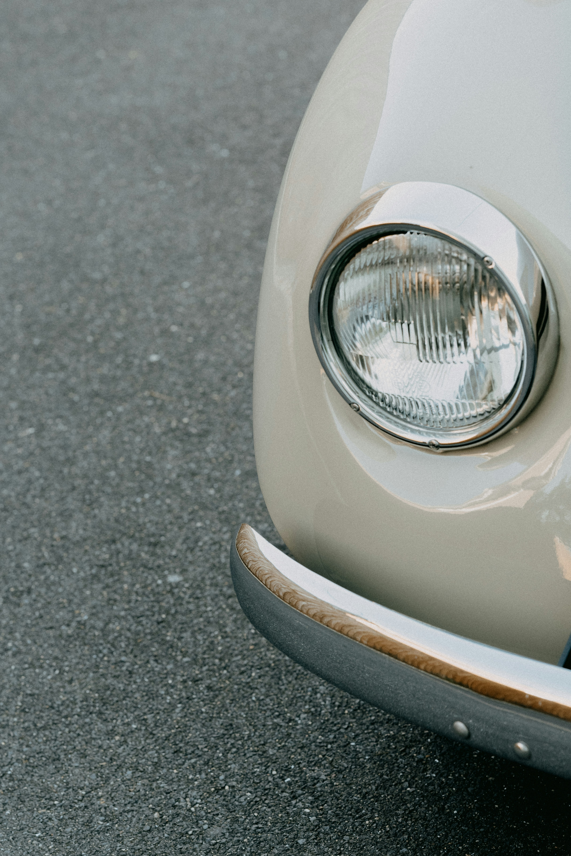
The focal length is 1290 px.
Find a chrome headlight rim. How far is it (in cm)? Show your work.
Position in the image: (486, 248)
Endpoints: (381, 192), (517, 423)
Span in the image = sqrt((517 - 381)^2 + (423 - 192)^2) = 268 px
True span: about 21.5 cm
Distance = focal length * true span / span in the image = 1290 * 21.5 / 268 = 103.5 cm
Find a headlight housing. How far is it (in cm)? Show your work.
Position in the image: (433, 316)
Endpoints: (377, 195), (490, 437)
Span in the image = sqrt((490 - 377)^2 + (437 - 195)^2) = 267 px
True span: about 22.0 cm
Distance = focal length * true span / span in the image = 1290 * 22.0 / 267 = 106.3 cm
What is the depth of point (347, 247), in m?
1.068
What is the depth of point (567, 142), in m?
1.039
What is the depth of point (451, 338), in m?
1.065
